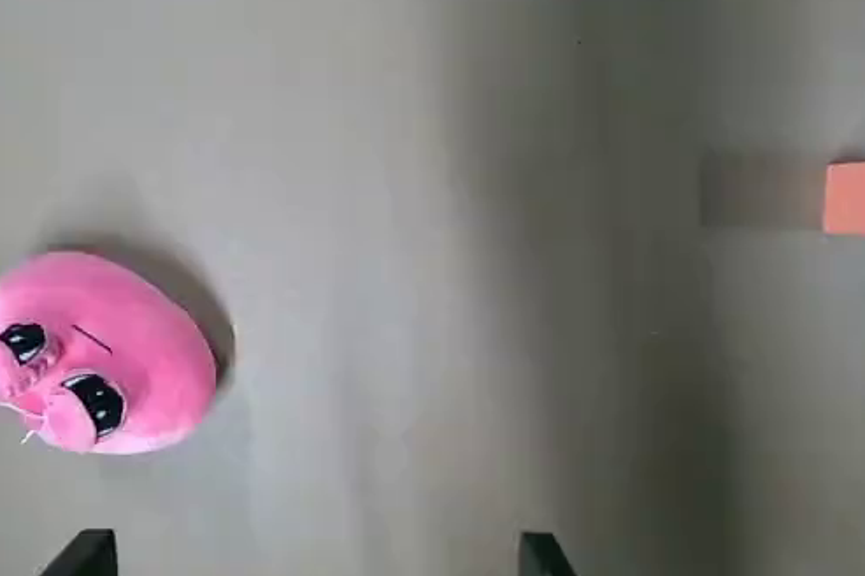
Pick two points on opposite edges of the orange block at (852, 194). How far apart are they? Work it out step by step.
Real size: about 6.0 cm
Edges: (850, 235), (854, 163)
Size in the image = sqrt((854 - 850)^2 + (235 - 163)^2) = 72 px
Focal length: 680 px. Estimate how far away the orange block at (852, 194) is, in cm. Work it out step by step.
Distance from the camera = focal length * real size / size in the image = 680 * 6.0 / 72 = 56.7 cm
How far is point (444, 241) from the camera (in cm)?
61.5
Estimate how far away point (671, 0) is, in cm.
57.5
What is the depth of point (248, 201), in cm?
60.9
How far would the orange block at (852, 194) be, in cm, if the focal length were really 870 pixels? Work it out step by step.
Distance from the camera = focal length * real size / size in the image = 870 * 6.0 / 72 = 72.5 cm
